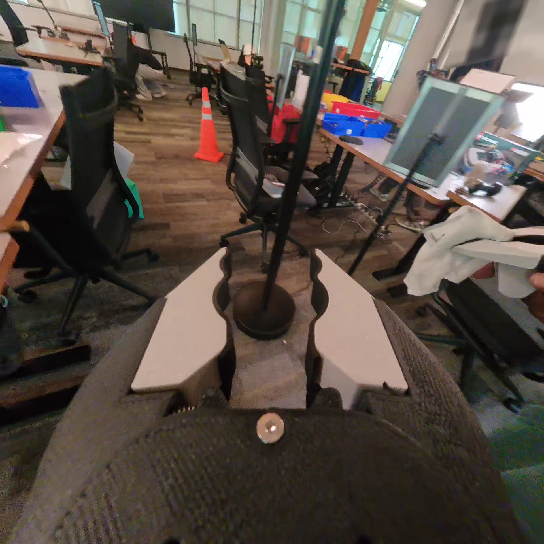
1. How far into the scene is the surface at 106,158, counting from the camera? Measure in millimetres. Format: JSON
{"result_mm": 990}
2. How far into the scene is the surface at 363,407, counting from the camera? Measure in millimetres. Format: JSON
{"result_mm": 62}
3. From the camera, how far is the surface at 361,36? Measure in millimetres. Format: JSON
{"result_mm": 4648}
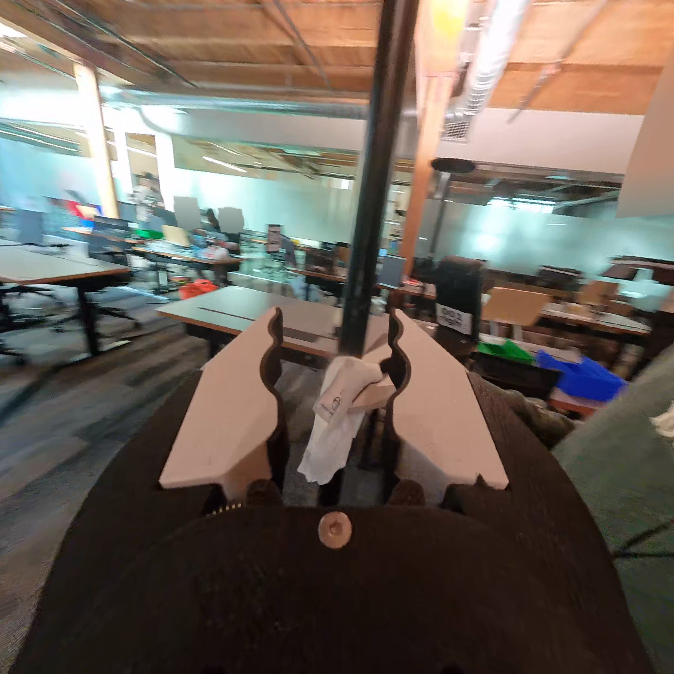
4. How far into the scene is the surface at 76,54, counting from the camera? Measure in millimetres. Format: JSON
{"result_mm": 3769}
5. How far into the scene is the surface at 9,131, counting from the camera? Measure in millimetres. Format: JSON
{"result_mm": 4870}
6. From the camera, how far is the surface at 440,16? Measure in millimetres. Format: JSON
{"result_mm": 2184}
